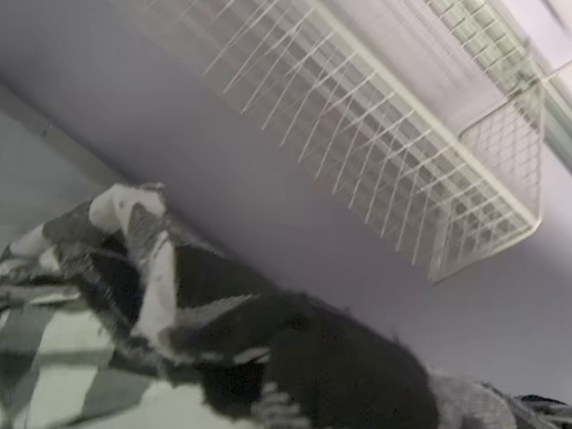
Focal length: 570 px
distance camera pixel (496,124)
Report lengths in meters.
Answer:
approximately 0.419 m
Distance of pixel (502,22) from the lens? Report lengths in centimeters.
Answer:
approximately 37.6 cm
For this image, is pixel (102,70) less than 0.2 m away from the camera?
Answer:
no
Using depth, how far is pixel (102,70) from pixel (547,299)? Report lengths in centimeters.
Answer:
approximately 47.5 cm
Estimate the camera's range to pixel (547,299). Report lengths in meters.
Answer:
approximately 0.566 m
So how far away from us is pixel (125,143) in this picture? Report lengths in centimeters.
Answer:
approximately 62.1 cm
